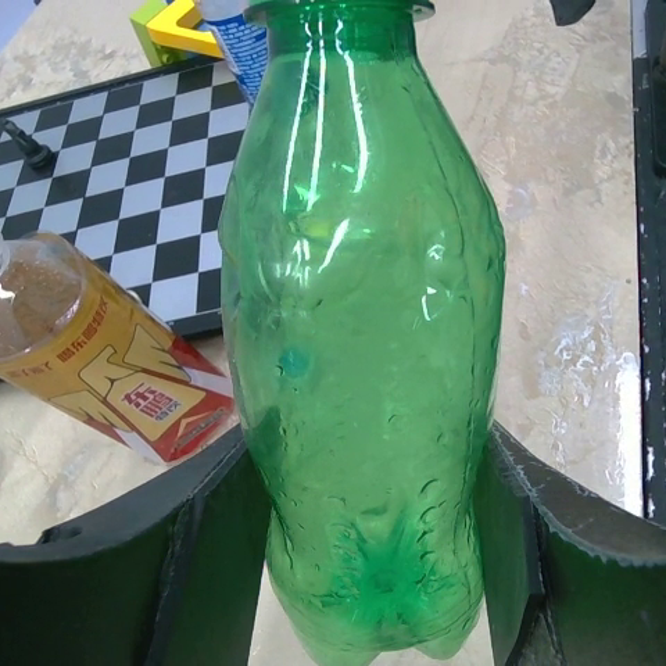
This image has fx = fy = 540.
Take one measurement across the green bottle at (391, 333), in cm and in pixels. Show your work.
Real span ≈ 5.0 cm
Endpoints: (225, 333), (498, 333)
Span in the image = 498 - 225 = 273 px
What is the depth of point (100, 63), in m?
0.584
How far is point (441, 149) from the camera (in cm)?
9.1
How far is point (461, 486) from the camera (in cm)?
10.8
